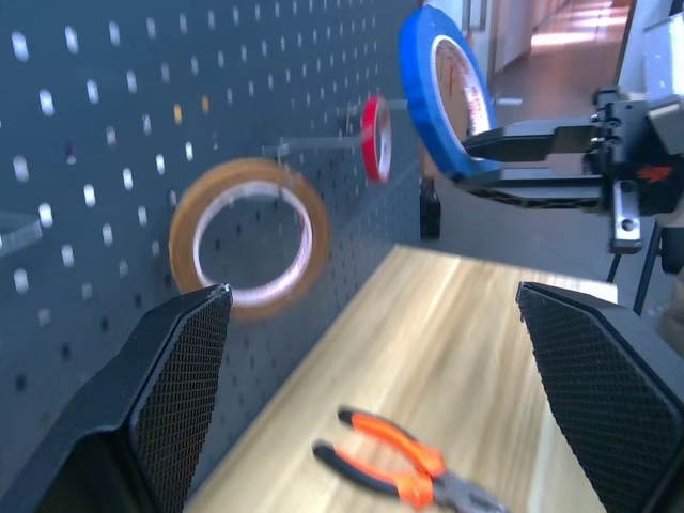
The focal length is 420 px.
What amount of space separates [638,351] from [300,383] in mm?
370

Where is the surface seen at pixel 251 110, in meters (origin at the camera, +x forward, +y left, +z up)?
(0.287, 0.062, 0.100)

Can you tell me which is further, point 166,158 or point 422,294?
point 422,294

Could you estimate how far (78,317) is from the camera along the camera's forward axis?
0.691 feet

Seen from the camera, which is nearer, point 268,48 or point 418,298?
point 268,48

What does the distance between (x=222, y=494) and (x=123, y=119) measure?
27.9 cm

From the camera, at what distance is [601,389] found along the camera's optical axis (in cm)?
7.2

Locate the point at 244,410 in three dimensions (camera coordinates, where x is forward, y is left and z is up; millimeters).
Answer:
(371, 87, -136)

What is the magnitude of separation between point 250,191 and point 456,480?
25.0cm

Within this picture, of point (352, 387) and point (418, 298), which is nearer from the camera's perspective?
point (352, 387)

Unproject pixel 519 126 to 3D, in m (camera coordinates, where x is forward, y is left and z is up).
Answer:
(0.254, -0.108, 0.079)

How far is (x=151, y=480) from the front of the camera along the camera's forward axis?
62 millimetres

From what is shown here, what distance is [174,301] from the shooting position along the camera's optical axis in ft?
0.285

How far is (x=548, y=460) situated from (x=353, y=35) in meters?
0.395

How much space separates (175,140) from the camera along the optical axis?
0.237 metres

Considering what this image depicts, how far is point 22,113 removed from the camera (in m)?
0.172

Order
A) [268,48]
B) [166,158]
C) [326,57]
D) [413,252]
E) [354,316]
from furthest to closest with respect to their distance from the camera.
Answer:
1. [413,252]
2. [354,316]
3. [326,57]
4. [268,48]
5. [166,158]

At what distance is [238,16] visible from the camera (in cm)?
25.9

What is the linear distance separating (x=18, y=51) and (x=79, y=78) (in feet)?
0.078

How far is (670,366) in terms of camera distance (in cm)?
6.3

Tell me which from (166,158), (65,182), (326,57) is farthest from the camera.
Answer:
(326,57)

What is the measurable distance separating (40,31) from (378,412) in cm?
34.3

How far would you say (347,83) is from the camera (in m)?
0.395
